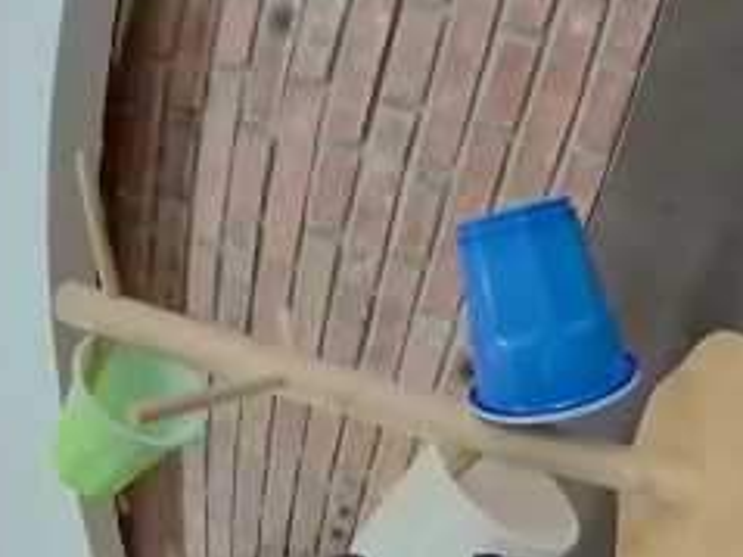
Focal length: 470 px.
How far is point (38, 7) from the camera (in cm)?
41.8
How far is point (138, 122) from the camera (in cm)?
59.9
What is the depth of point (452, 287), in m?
0.627
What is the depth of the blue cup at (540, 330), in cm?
17.6
